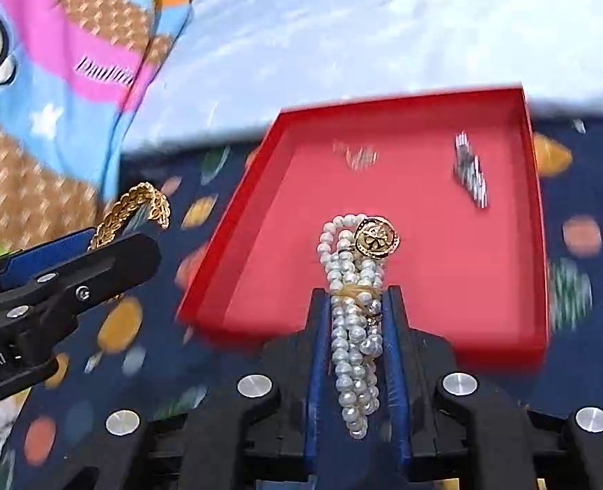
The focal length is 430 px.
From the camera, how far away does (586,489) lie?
1.87 inches

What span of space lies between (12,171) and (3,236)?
0.302 ft

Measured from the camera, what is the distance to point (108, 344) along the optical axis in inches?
14.85

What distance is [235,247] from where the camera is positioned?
363 millimetres

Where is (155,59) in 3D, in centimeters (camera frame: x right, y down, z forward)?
(-26.2, -31.0, 66.8)

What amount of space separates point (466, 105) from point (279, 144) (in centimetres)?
18.5

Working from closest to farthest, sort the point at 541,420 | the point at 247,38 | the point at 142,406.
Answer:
the point at 541,420, the point at 142,406, the point at 247,38

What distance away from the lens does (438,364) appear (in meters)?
0.083

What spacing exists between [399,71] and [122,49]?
1.614 feet

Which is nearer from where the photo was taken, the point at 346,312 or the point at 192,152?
the point at 346,312

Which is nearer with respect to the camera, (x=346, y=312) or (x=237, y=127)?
(x=346, y=312)

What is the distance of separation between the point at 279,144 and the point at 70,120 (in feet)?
1.197

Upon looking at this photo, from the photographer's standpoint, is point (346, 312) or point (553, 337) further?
point (553, 337)

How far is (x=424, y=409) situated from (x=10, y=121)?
65.0 cm

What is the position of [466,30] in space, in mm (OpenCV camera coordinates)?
(190, -251, 436)

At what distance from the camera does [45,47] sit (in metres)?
0.566

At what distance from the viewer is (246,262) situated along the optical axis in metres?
0.375

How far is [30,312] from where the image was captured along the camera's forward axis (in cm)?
10.4

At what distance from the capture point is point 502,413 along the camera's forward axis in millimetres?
65

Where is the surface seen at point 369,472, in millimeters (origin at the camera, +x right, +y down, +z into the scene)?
(36, 137, 231)

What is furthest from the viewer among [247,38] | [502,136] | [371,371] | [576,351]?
[247,38]

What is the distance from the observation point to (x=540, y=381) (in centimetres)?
22.0

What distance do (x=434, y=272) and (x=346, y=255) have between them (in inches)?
7.33
